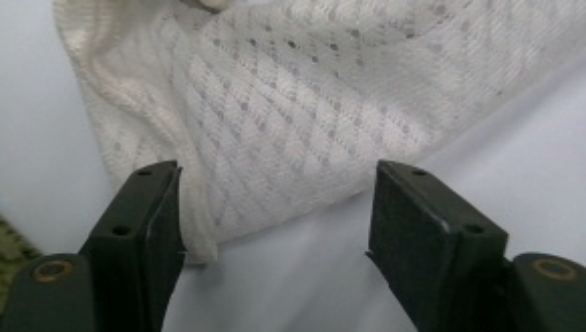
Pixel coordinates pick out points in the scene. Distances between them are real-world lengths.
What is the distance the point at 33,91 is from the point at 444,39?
12.2 cm

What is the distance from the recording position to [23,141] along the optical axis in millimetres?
125

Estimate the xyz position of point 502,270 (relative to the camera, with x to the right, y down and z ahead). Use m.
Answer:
(0.030, 0.015, 0.066)

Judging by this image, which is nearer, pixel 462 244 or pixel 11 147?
pixel 462 244

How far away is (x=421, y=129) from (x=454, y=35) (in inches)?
1.21

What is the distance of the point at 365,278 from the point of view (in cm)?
11.2

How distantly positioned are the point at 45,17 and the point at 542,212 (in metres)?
0.158

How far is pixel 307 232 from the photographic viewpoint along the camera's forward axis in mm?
115

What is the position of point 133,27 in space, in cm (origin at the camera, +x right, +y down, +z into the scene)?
(-4.0, -3.5, 10.9)

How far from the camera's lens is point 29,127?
4.97 inches

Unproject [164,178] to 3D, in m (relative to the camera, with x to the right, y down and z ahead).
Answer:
(-0.024, 0.002, 0.080)

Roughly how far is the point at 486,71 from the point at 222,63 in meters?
0.070

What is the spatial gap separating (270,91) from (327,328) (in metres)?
0.060

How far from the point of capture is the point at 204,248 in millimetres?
102

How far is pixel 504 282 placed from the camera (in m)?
0.065

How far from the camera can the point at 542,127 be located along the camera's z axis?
123mm

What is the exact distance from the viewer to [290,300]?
0.363 ft

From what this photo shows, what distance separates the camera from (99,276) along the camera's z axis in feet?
0.201

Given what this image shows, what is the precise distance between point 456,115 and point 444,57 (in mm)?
16

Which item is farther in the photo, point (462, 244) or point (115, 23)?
point (115, 23)

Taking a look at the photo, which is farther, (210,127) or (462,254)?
(210,127)
